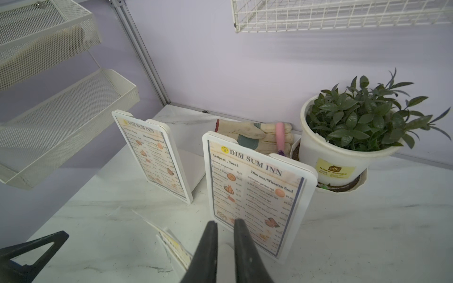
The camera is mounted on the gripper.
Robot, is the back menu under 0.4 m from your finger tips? Yes
